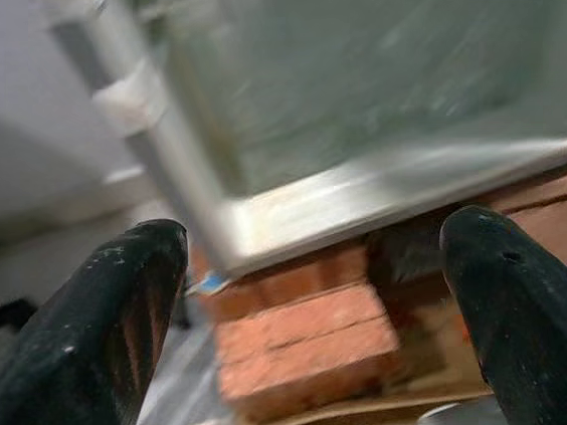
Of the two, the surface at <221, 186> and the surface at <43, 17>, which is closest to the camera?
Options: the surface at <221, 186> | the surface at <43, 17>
the surface at <43, 17>
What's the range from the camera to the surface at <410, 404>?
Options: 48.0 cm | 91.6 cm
48.0 cm
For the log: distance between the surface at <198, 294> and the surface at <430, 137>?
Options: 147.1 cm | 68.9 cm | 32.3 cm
32.3 cm
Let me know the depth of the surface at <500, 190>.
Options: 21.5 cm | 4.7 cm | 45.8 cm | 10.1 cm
45.8 cm
